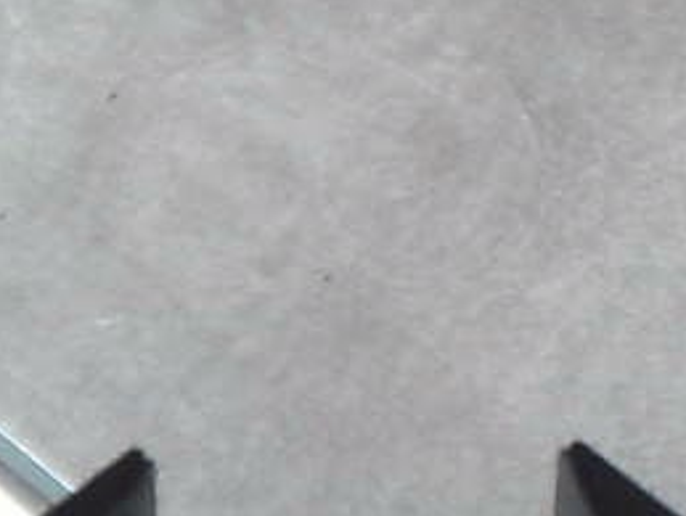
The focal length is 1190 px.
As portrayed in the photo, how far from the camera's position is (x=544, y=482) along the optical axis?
28.5cm

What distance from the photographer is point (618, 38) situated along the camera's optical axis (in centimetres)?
30.8

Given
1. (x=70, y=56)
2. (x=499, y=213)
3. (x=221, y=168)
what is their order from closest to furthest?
(x=499, y=213), (x=221, y=168), (x=70, y=56)

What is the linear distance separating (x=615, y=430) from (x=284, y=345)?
8.9 centimetres

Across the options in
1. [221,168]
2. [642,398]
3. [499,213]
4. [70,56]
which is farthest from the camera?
[70,56]

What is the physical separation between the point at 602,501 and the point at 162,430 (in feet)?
0.753

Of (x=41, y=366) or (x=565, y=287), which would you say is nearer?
(x=565, y=287)

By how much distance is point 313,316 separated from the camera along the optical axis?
1.041 ft

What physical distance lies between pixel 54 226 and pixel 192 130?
0.051 meters

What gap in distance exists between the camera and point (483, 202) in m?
0.309

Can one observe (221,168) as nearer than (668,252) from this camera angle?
No

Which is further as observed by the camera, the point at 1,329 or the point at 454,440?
the point at 1,329

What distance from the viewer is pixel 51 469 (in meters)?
0.334

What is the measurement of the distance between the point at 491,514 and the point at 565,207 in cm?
7.8

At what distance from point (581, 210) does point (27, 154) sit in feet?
0.565

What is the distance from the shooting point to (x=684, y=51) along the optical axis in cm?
30.1

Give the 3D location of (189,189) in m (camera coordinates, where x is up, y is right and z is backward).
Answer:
(0.020, -0.044, -0.342)

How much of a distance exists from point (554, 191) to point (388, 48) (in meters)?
0.065

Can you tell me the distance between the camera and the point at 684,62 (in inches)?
11.82

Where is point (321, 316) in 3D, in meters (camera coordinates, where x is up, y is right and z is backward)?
(-0.015, -0.006, -0.317)

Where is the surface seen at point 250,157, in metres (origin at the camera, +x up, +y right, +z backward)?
(0.029, -0.026, -0.338)

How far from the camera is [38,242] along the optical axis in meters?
0.356

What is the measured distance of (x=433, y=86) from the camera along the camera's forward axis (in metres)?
0.323
